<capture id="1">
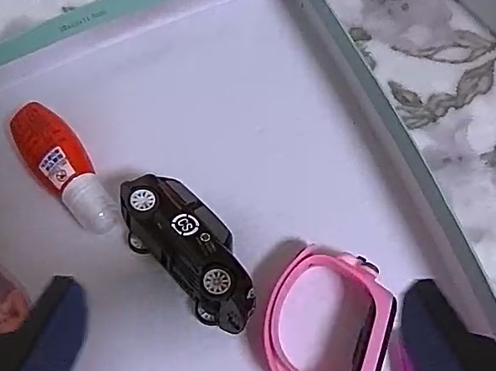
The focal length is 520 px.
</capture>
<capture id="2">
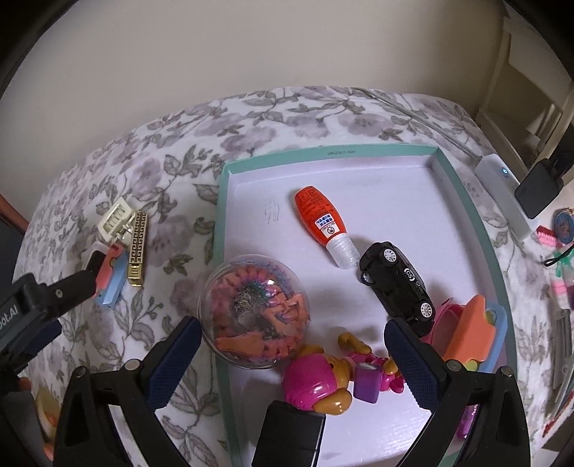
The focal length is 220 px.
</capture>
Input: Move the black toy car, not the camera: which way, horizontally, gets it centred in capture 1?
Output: right
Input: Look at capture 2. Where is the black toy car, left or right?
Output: right
